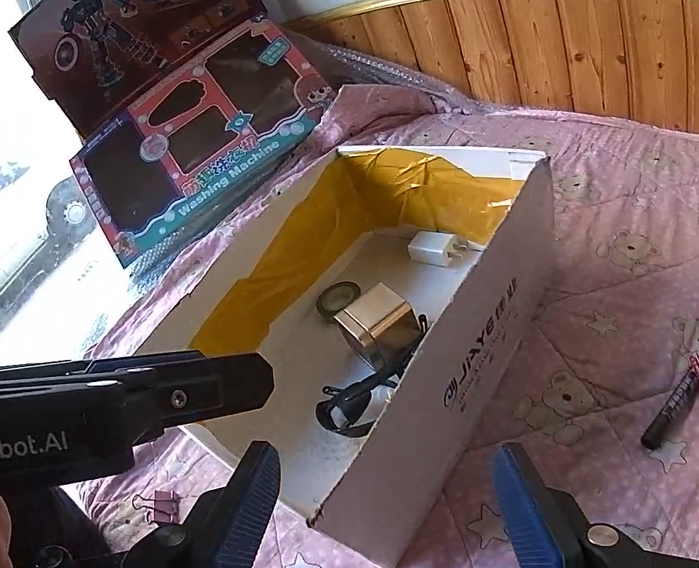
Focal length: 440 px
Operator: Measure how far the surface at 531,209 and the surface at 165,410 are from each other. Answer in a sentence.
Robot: The surface at 531,209 and the surface at 165,410 are 27.1 cm apart.
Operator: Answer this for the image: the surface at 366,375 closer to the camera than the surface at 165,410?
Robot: No
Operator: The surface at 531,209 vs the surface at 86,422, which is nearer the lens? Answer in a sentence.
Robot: For the surface at 531,209 versus the surface at 86,422, closer to the camera is the surface at 86,422.
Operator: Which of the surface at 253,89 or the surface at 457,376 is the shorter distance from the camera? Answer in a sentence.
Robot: In the depth comparison of the surface at 253,89 and the surface at 457,376, the closer one is the surface at 457,376.
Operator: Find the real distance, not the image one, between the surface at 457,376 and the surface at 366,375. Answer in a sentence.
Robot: From the surface at 457,376 to the surface at 366,375 it is 13.5 cm.
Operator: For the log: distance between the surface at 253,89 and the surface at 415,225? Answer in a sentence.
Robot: The actual distance between the surface at 253,89 and the surface at 415,225 is close to 47.6 cm.
